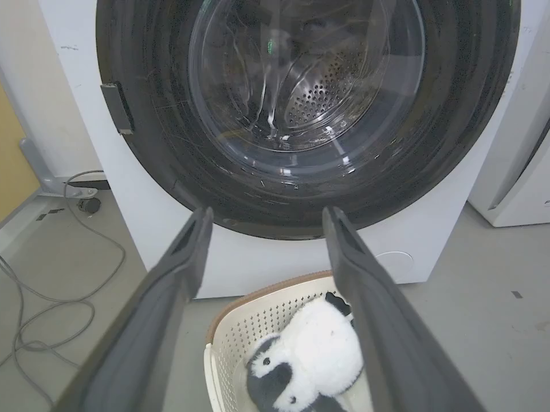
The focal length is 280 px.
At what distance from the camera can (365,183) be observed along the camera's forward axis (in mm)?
429

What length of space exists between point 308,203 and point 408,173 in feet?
0.509

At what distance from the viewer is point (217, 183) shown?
420 mm

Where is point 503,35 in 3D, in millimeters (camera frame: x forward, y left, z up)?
(302, -262, 196)

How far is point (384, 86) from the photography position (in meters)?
0.405

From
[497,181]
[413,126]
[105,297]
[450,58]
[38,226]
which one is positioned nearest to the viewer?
[450,58]

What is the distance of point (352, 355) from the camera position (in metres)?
0.450

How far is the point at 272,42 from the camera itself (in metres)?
0.365

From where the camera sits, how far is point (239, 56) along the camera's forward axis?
37.1 centimetres

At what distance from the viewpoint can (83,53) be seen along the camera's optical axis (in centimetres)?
32.0

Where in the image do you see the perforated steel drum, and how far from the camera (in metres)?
(310, 103), 0.423 metres

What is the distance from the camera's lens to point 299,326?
47.9 centimetres

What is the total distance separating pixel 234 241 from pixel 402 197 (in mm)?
297

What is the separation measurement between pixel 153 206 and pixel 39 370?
17.28 inches

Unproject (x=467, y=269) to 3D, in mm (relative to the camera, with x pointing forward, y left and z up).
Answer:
(710, -490, -162)

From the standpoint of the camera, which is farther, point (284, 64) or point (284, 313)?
point (284, 313)

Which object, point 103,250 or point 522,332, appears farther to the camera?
point 103,250

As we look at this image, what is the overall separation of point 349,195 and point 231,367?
356mm
